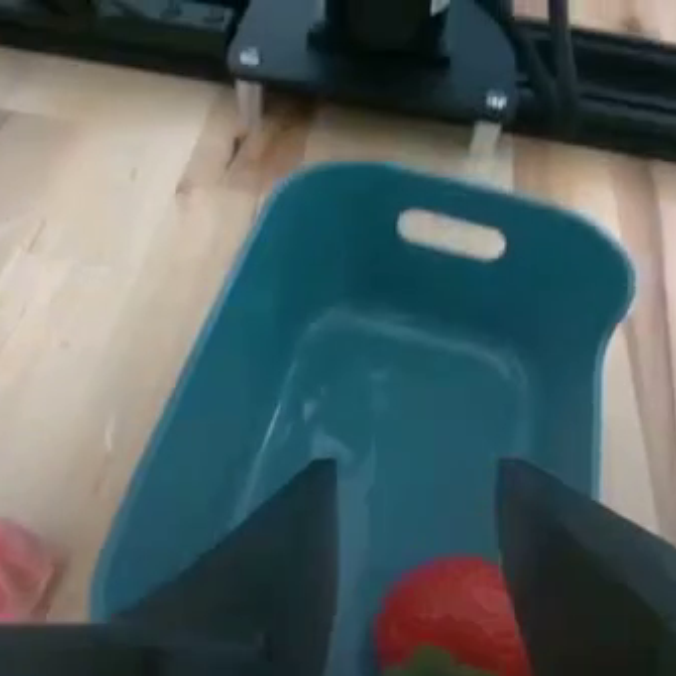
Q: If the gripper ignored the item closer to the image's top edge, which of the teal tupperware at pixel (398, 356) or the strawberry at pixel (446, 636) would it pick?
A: The strawberry.
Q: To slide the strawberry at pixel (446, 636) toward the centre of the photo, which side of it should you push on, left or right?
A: Right.
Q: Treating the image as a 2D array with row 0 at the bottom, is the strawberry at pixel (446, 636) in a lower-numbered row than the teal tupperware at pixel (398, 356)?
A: Yes.
